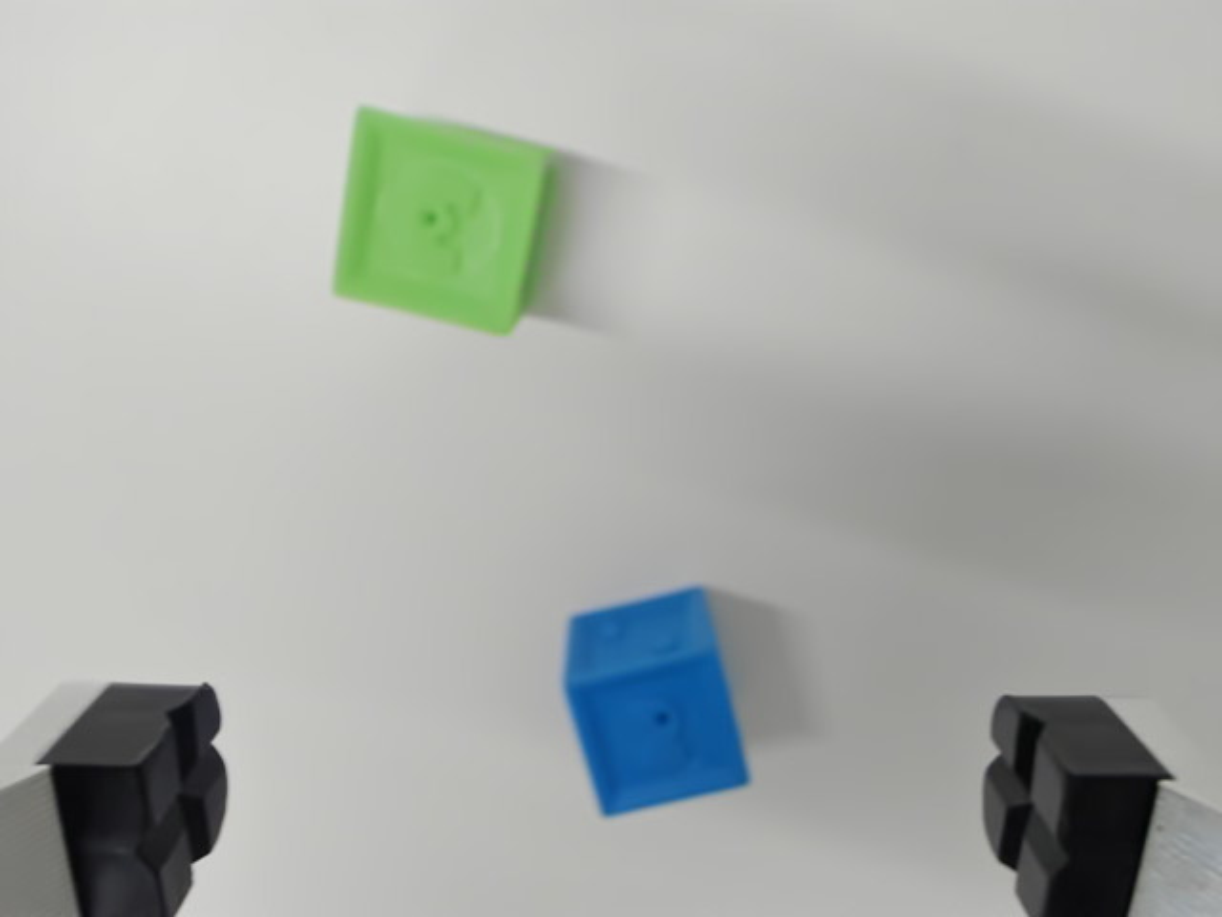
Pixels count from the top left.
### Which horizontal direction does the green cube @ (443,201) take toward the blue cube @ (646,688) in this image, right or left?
right

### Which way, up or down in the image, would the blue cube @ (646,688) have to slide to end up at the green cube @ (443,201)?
up

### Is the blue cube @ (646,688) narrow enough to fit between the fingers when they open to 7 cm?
yep

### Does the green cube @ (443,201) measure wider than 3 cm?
yep

